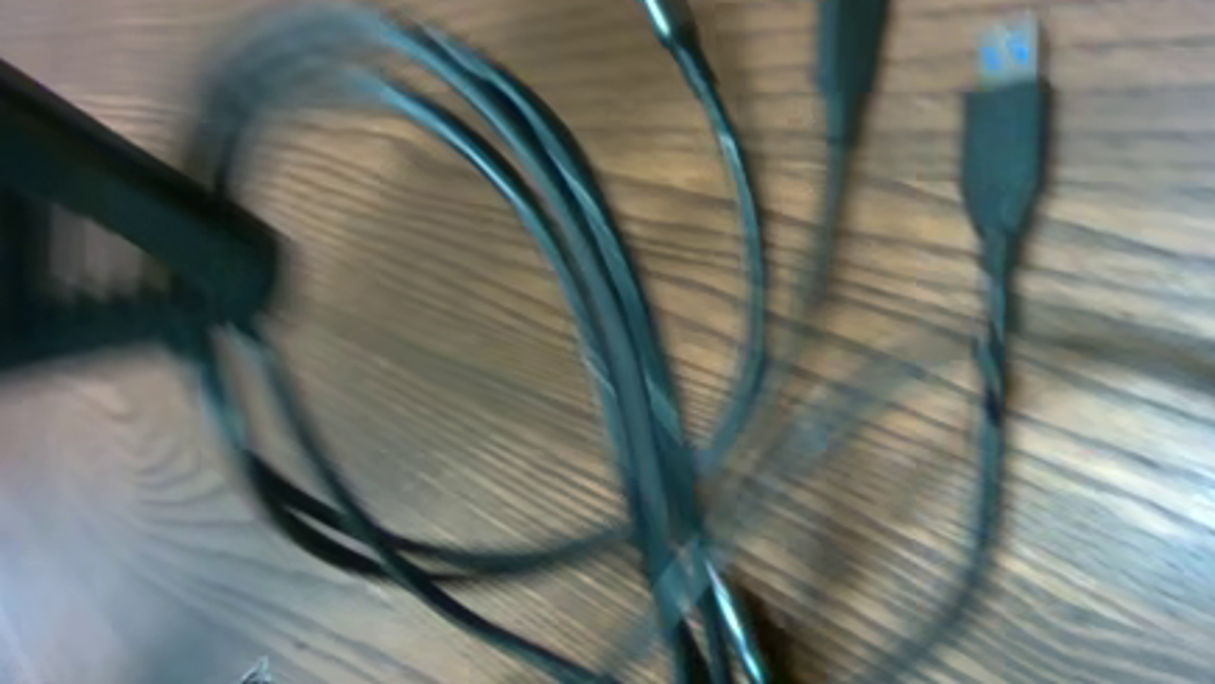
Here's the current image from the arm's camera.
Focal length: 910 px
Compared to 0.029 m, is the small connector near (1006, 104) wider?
no
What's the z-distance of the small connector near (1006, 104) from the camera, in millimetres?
Looks like 178 mm.
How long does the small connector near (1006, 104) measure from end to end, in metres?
About 0.051 m, I think.
